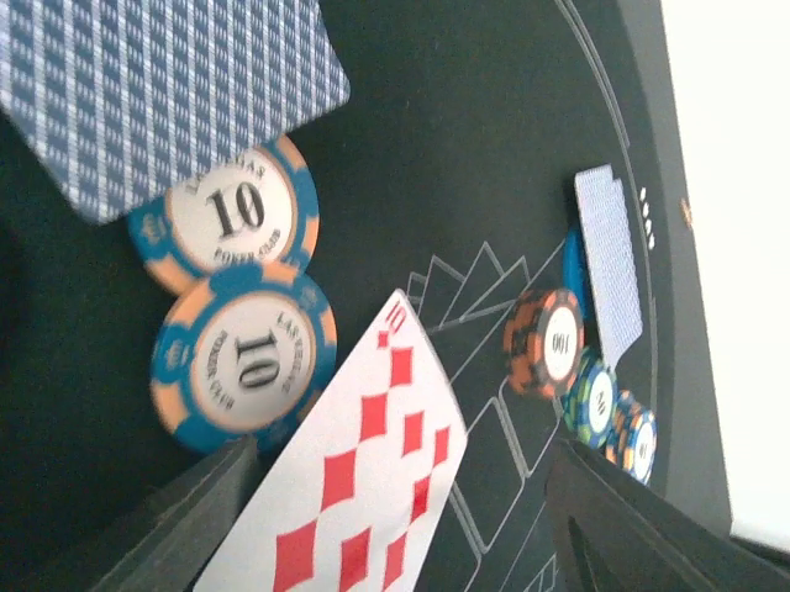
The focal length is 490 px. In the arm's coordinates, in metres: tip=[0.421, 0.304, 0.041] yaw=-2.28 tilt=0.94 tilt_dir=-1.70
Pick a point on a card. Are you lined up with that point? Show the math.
Card: at (343, 512)
Going straight down, the gripper lands at: (327, 442)
Gap right in the picture: about 0.005 m
Gap up in the picture: about -0.018 m
Picture right, in the arm's axes = (cos(yaw), sin(yaw)) = (cos(-2.28), sin(-2.28)) = (-0.651, -0.759)
Picture up, in the arm's axes = (-sin(yaw), cos(yaw)) = (0.759, -0.651)
Move = gap right * picture right + gap up * picture up = 0.005 * (-0.651, -0.759) + (-0.018) * (0.759, -0.651) = (-0.017, 0.008) m
Goal = tip + move = (0.421, 0.304) + (-0.017, 0.008) = (0.404, 0.312) m
Distance to move = sqrt((-0.017)^2 + 0.008^2) = 0.019 m
Lined up (within 0.02 m)? 0.019 < 0.02, so yes
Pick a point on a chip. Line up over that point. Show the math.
Chip: at (245, 350)
Going straight down, the gripper lands at: (327, 442)
Gap right in the picture: about -0.022 m
Gap up in the picture: about 0.023 m
Picture right, in the arm's axes = (cos(yaw), sin(yaw)) = (cos(-2.28), sin(-2.28)) = (-0.651, -0.759)
Picture up, in the arm's axes = (-sin(yaw), cos(yaw)) = (0.759, -0.651)
Move = gap right * picture right + gap up * picture up = -0.022 * (-0.651, -0.759) + 0.023 * (0.759, -0.651) = (0.032, 0.002) m
Goal = tip + move = (0.421, 0.304) + (0.032, 0.002) = (0.453, 0.306) m
Distance to move = sqrt(0.032^2 + 0.002^2) = 0.032 m
Lined up to begin with (within 0.02 m)? 0.032 >= 0.02, so no
